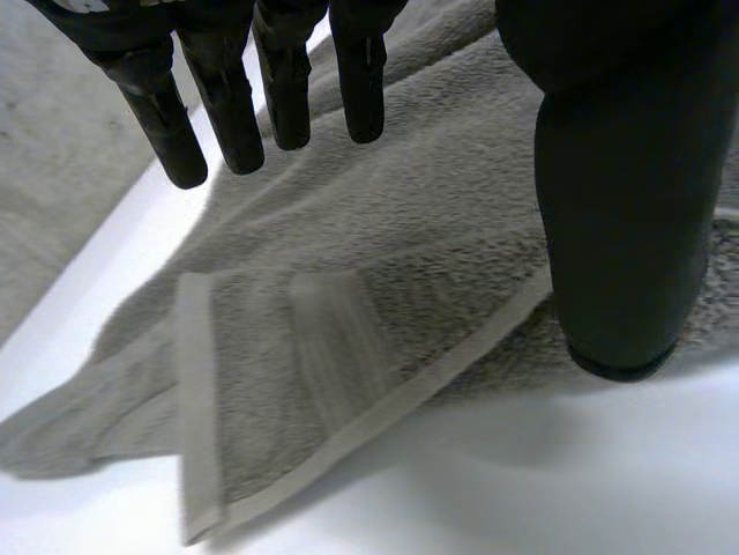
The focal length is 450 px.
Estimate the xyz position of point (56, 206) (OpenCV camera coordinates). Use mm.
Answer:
(-428, -102, 611)

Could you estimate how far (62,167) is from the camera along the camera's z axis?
2.034 feet

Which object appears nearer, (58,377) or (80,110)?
(58,377)

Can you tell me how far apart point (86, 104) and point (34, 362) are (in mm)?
382

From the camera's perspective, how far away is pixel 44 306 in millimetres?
567

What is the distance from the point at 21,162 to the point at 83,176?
7.2 centimetres

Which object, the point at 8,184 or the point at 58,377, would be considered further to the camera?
the point at 8,184

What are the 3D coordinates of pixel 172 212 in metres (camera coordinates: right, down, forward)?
(-0.225, -0.079, 0.513)

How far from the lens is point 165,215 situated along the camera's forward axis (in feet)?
1.704

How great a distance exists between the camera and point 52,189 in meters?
0.610

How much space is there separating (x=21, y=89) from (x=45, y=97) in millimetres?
27

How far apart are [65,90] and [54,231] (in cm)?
19.8

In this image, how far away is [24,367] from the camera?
483 mm

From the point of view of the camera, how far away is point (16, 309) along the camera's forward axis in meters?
0.575

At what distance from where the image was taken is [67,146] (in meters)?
0.625

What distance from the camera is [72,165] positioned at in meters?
0.629

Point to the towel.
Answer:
(346, 302)
